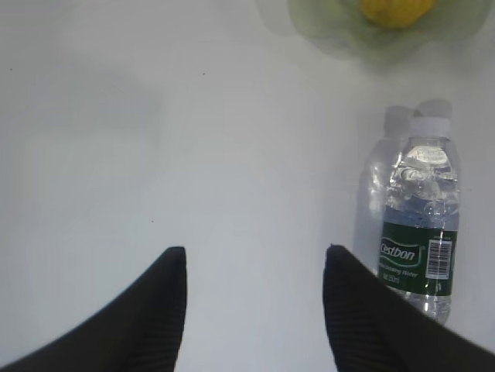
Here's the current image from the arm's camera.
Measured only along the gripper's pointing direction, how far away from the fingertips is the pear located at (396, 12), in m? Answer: approximately 0.254 metres
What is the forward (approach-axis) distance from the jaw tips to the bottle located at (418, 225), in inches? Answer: approximately 7.0 inches
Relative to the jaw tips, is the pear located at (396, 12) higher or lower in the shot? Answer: higher
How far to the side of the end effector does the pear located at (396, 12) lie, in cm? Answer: 12.2 centimetres right
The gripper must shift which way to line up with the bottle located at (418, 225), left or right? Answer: right
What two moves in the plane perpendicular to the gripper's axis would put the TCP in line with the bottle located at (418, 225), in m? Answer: 0.136 metres right, 0.080 metres down
